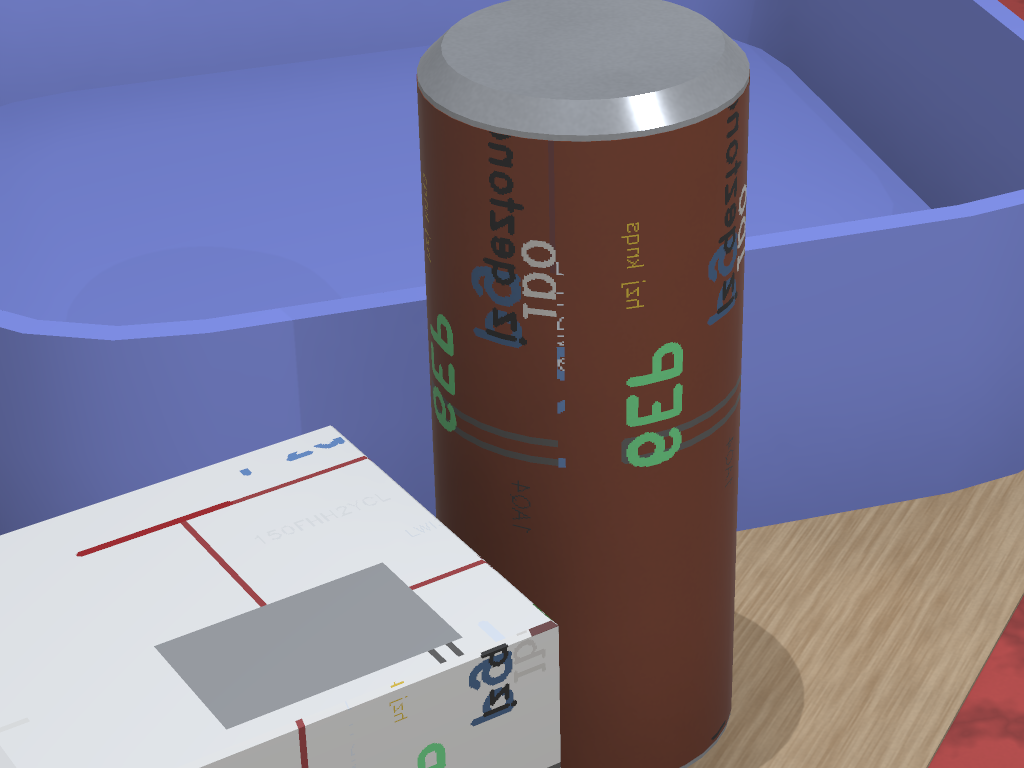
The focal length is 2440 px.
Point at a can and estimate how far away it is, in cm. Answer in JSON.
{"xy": [594, 346], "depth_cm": 38.4}
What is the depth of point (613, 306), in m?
0.381
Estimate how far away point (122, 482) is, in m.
0.464
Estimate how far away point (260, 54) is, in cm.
71.8
